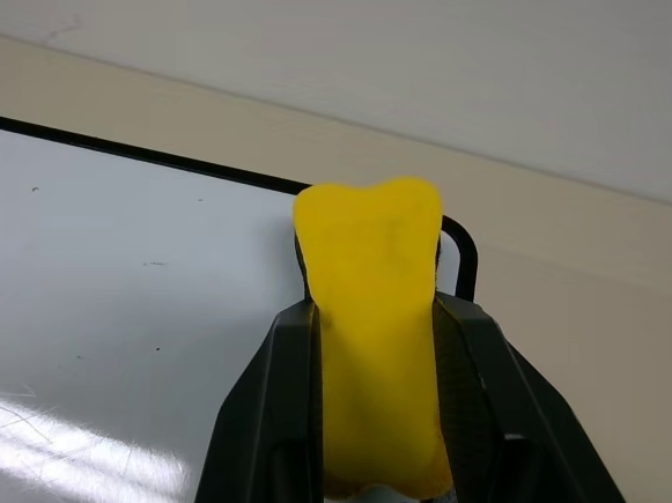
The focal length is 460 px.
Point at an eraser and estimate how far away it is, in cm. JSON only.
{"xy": [376, 330], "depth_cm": 9.5}
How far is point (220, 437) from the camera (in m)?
0.064
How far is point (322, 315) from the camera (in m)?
0.097
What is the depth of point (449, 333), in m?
0.085
